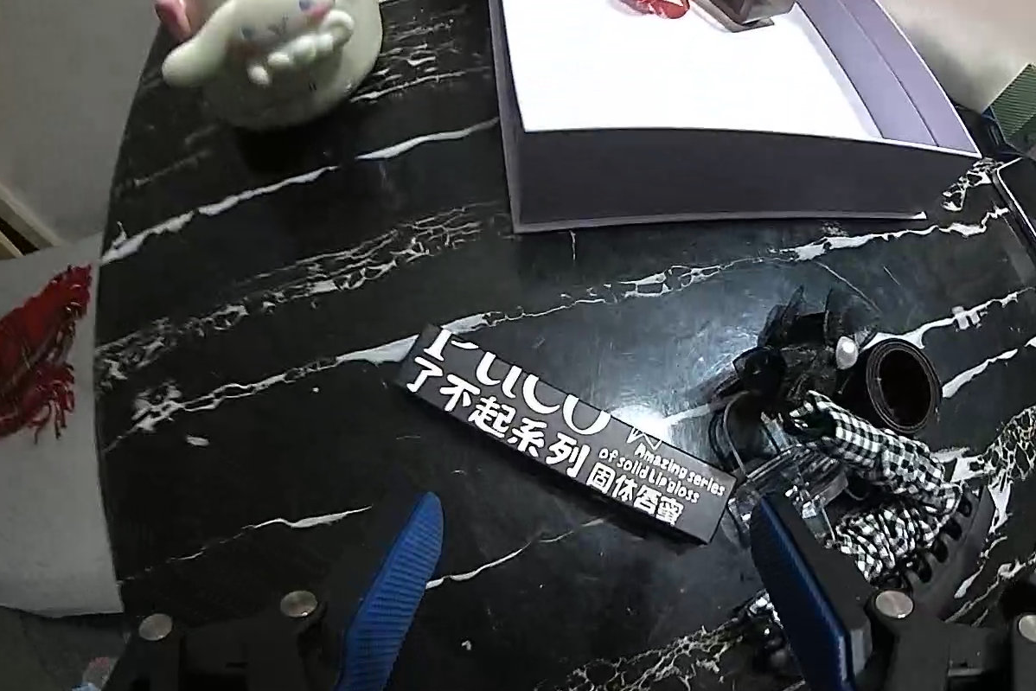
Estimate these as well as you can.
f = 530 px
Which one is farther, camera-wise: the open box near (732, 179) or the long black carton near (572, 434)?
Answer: open box
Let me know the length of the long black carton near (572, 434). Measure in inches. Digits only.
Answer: 4.6
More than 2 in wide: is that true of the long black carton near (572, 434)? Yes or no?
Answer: No
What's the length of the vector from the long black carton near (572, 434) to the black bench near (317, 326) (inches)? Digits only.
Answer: 4.3
